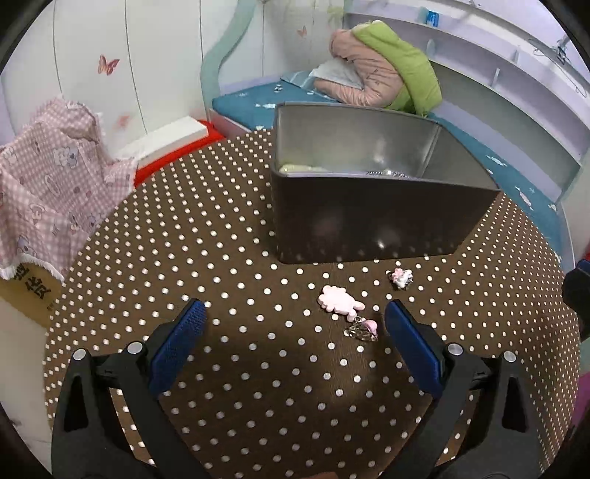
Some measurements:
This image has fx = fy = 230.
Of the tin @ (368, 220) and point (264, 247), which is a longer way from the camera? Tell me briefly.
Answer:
Point (264, 247), it's more distant.
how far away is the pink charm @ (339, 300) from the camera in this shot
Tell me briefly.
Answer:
Estimated at 4.7 inches.
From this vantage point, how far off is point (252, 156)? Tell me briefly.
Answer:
It's roughly 8.5 inches from the lens.
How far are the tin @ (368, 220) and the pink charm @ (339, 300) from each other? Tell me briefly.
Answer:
1.8 inches or so.
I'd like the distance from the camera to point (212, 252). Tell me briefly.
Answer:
Close to 5.7 inches.
